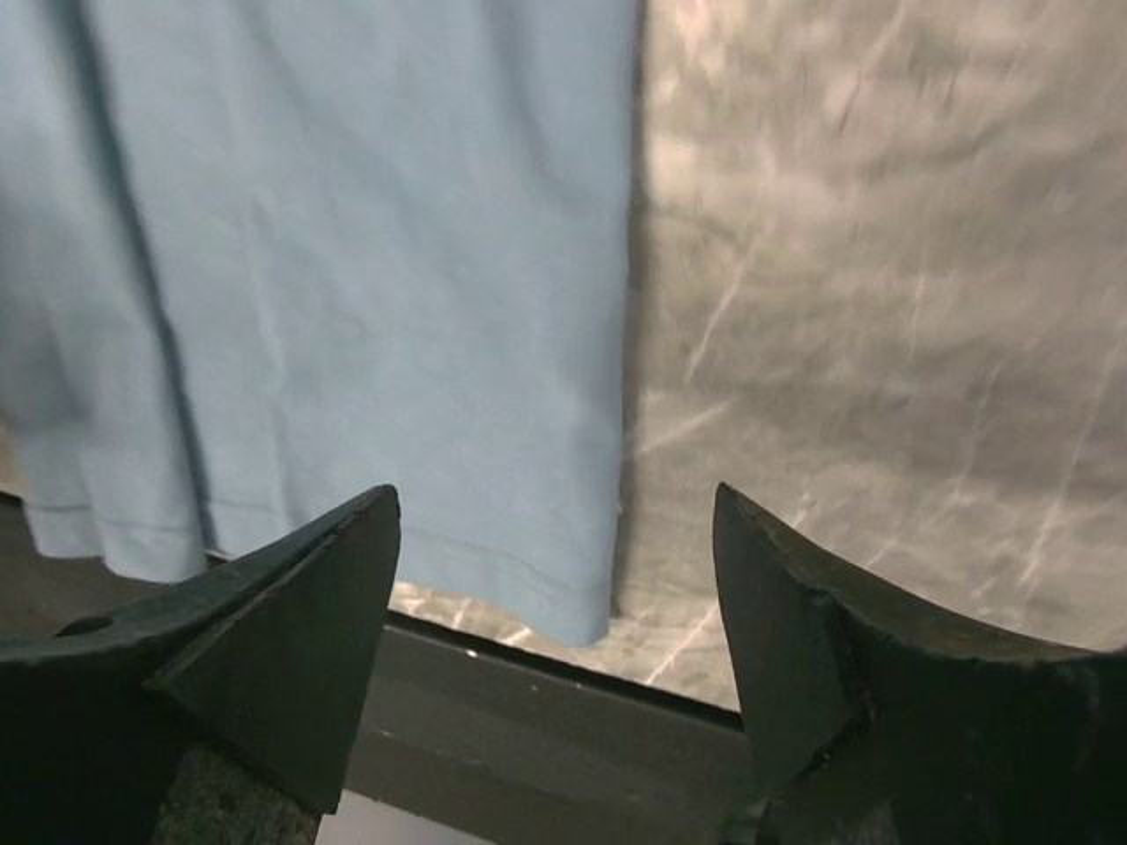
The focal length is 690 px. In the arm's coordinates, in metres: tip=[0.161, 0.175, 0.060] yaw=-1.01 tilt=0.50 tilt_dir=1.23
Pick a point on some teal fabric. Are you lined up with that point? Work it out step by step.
Teal fabric: at (314, 236)
Spot straight below the gripper: (625, 394)
Gap right in the image: about -0.096 m
Gap up in the image: about 0.038 m
Image right, in the arm's axes = (cos(yaw), sin(yaw)) = (cos(-1.01), sin(-1.01)) = (0.532, -0.847)
Image up, in the arm's axes = (-sin(yaw), cos(yaw)) = (0.847, 0.532)
Move = gap right * image right + gap up * image up = -0.096 * (0.532, -0.847) + 0.038 * (0.847, 0.532) = (-0.019, 0.102) m
New position = tip + move = (0.161, 0.175) + (-0.019, 0.102) = (0.142, 0.277) m
Distance to move = sqrt((-0.019)^2 + 0.102^2) = 0.104 m
Lined up (within 0.02 m)? 0.104 >= 0.02, so no
